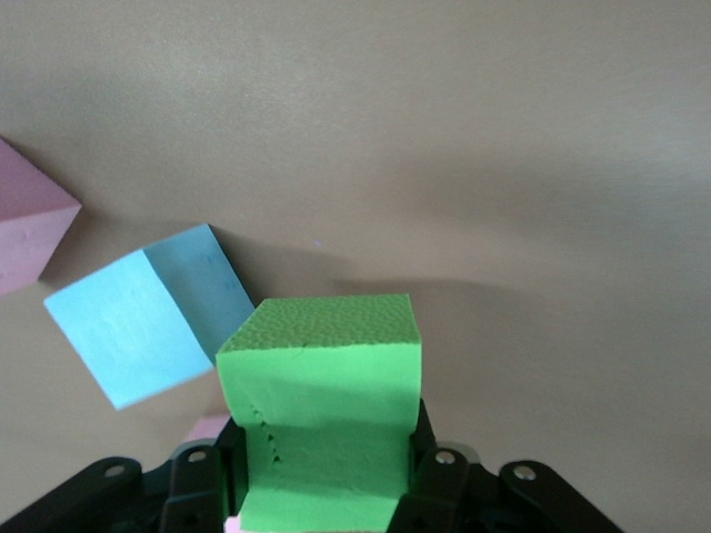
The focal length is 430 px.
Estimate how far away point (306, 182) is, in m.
0.219
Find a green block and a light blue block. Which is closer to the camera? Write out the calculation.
Green block: at (322, 354), depth ≈ 12.3 cm
Light blue block: at (144, 322), depth ≈ 18.8 cm
Depths: 12.3 < 18.8
Closer: green block
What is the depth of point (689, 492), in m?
0.245
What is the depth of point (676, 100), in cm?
18.8
